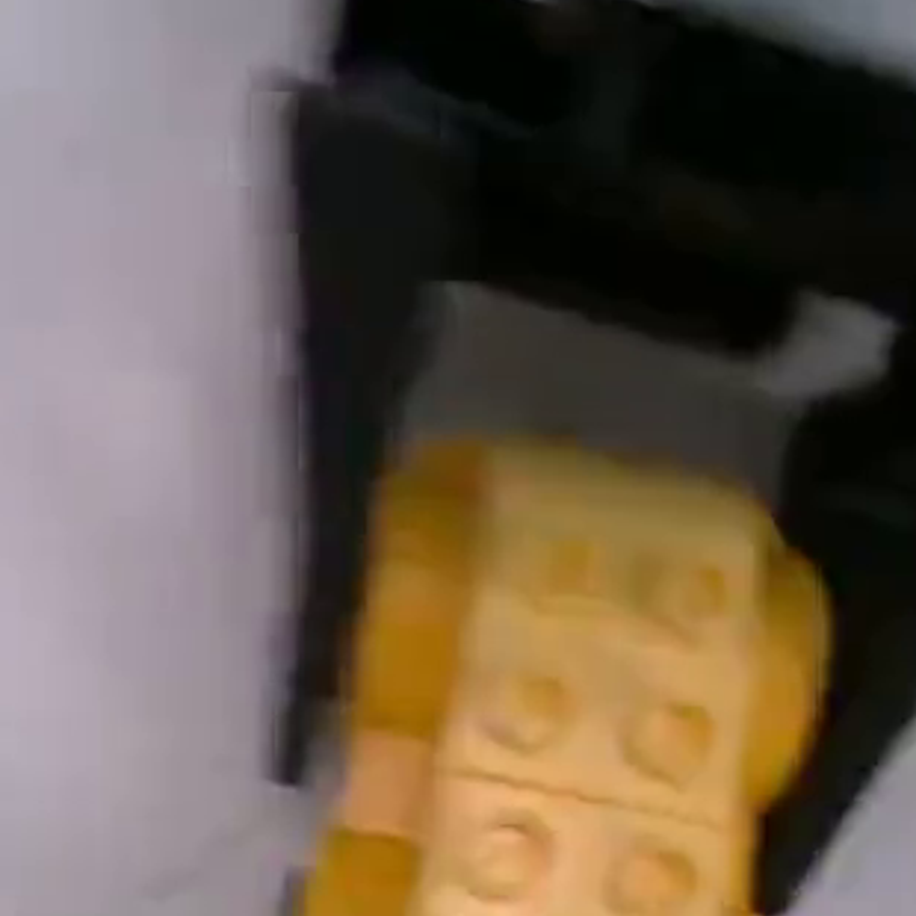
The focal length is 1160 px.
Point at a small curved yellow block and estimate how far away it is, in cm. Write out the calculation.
Location: (592, 657)
Opposite edges: (333, 830), (748, 870)
Size in pixels = √((748 - 333)² + (870 - 830)²) = 417 px
Actual size ≈ 4.7 cm
Distance = focal length × actual size / size in pixels = 1160 × 4.7 / 417 = 13.1 cm
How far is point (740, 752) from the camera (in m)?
0.127
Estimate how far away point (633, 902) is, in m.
0.121
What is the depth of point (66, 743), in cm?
16.5
